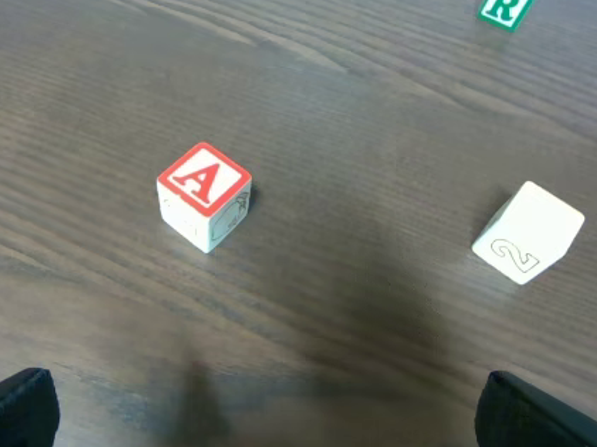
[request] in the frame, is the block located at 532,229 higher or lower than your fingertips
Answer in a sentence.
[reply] The block located at 532,229 is higher in the frame.
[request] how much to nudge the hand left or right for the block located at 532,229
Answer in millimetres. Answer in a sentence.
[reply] The TCP must translate sideways to align with the block located at 532,229, by 119 millimetres to the right.
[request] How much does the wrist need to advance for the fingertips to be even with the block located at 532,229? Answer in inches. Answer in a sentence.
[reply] The remaining forward travel before the fingers are even with the block located at 532,229 is 4.4 inches.
